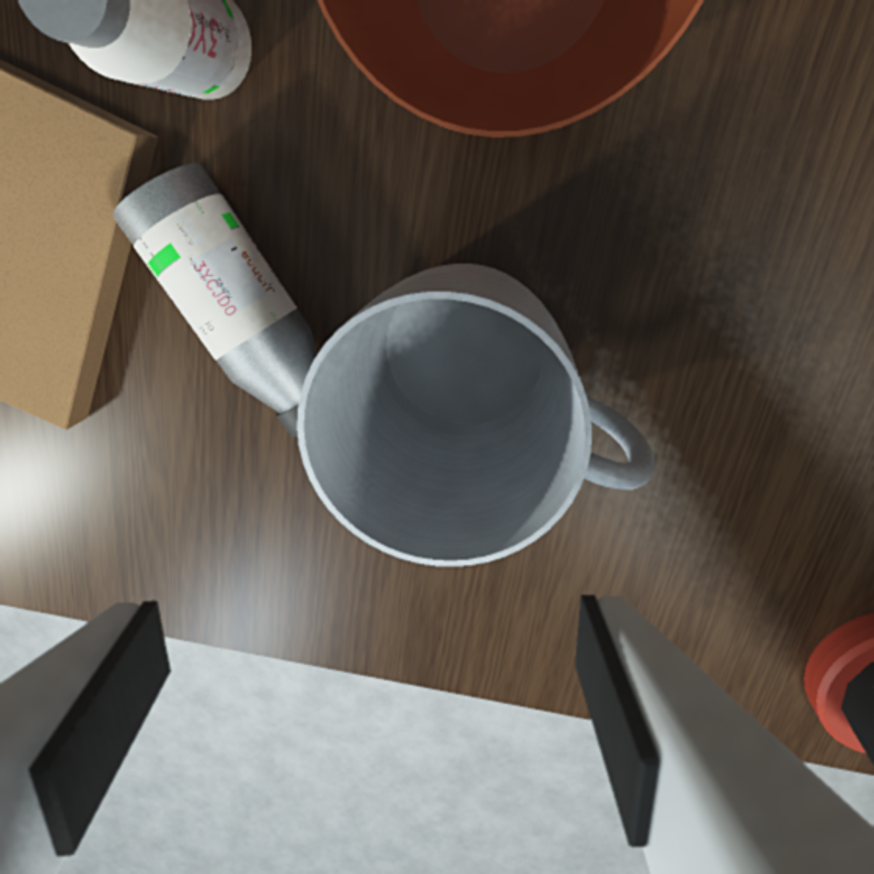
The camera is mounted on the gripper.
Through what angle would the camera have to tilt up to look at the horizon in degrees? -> 67°.
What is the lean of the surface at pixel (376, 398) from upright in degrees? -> 6°.
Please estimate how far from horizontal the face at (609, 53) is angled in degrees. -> 56°.
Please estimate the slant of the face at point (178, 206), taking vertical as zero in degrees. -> 56°.
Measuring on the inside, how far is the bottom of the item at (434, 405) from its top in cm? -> 11.8cm.
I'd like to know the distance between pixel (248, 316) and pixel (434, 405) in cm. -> 10.3cm.
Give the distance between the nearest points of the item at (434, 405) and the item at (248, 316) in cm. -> 2.0cm.
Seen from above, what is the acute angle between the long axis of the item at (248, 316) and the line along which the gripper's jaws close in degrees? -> 59°.
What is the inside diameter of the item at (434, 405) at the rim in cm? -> 9.4cm.
